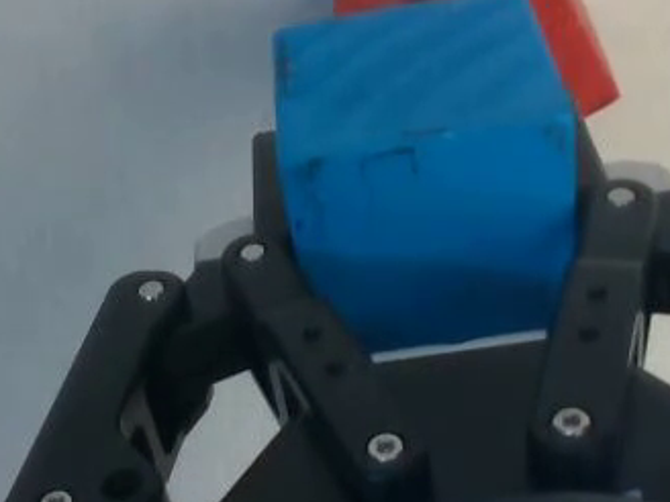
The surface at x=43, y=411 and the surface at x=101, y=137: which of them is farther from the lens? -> surface at x=43, y=411
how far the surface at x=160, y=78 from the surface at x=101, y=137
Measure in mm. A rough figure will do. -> 26
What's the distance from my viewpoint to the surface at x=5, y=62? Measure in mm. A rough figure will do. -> 344
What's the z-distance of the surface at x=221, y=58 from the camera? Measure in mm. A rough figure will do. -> 344
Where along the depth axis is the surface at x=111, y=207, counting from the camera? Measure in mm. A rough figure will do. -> 372
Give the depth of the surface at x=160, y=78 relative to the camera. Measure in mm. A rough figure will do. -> 347
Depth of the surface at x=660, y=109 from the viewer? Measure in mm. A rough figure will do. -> 357
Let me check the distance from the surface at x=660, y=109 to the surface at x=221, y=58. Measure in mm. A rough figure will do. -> 123
